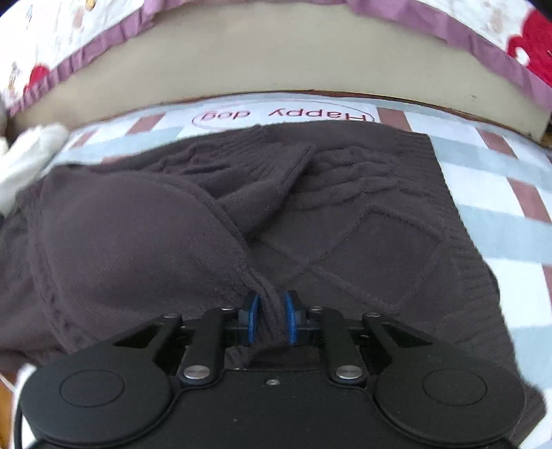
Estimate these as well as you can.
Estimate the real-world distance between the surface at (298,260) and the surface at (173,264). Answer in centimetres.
8.7 centimetres

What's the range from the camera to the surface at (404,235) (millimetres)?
189 millimetres

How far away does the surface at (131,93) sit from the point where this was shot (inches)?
17.2 inches

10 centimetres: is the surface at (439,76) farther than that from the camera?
Yes

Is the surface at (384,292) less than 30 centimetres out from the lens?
Yes

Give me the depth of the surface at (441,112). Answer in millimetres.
332 millimetres

